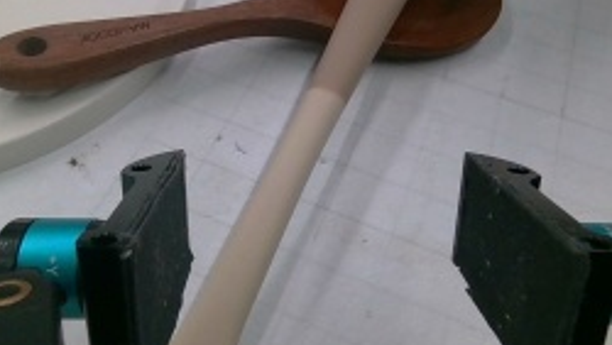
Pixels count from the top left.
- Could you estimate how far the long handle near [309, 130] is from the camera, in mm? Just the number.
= 183
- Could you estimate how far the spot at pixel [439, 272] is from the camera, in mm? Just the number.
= 174
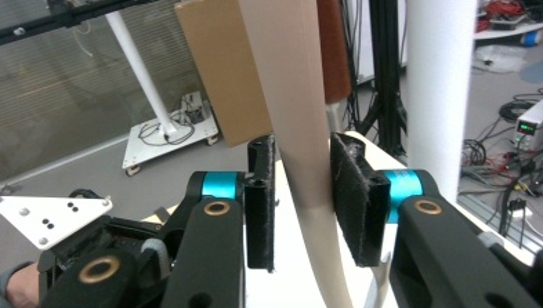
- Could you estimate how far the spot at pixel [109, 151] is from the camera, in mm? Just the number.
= 2404
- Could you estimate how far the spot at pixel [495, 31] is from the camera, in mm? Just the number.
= 2155
